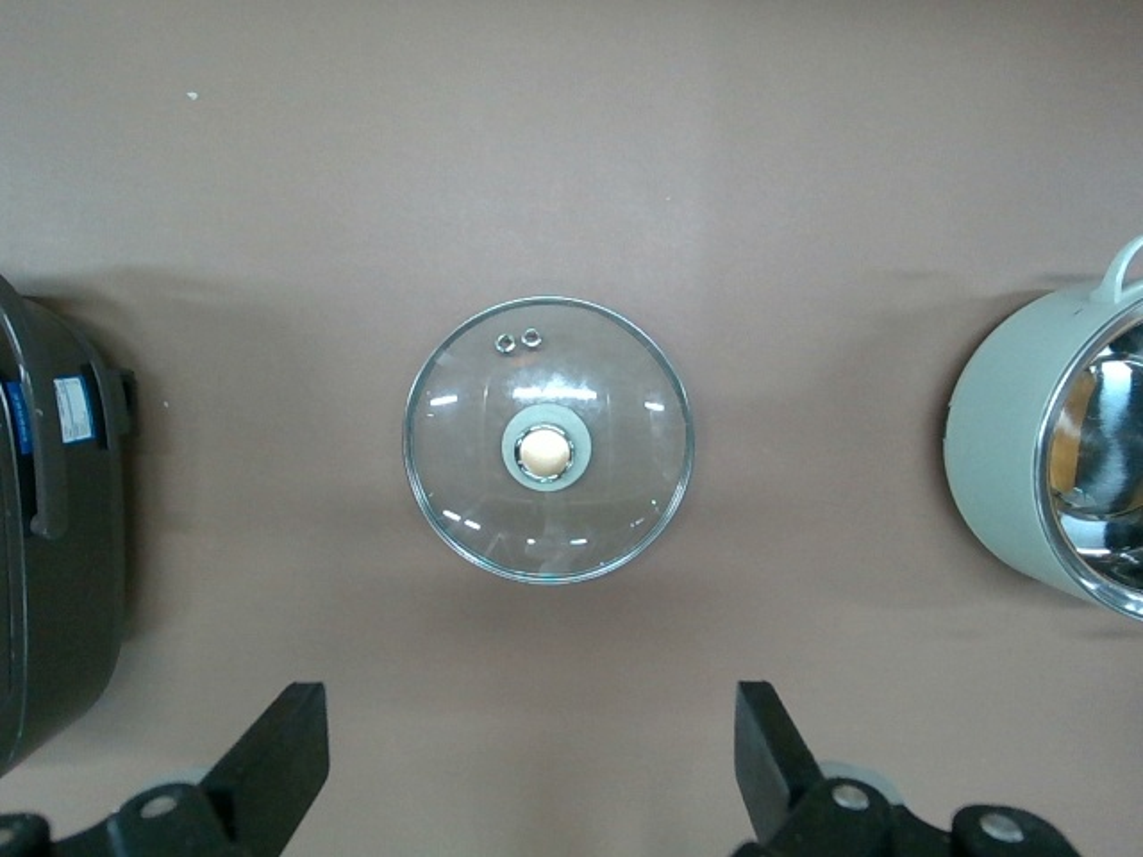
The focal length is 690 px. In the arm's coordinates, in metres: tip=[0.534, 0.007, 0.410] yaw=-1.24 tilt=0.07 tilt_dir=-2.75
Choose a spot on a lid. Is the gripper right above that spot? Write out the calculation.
Lid: pixel (549, 432)
Going straight down, the gripper lands at: (561, 444)
Gap right in the picture ≈ -0.009 m
Gap up in the picture ≈ 0.008 m
Picture right, in the arm's axes = (cos(yaw), sin(yaw)) = (cos(-1.24), sin(-1.24)) = (0.325, -0.946)
Picture up, in the arm's axes = (-sin(yaw), cos(yaw)) = (0.946, 0.325)
Move = gap right × picture right + gap up × picture up = -0.009 × (0.325, -0.946) + 0.008 × (0.946, 0.325) = (0.005, 0.011) m
Goal = tip + move = (0.534, 0.007) + (0.005, 0.011) = (0.539, 0.018) m
Length of the move = √(0.005² + 0.011²) = 0.012 m
Lined up (within 0.02 m)? 0.012 < 0.02, so yes
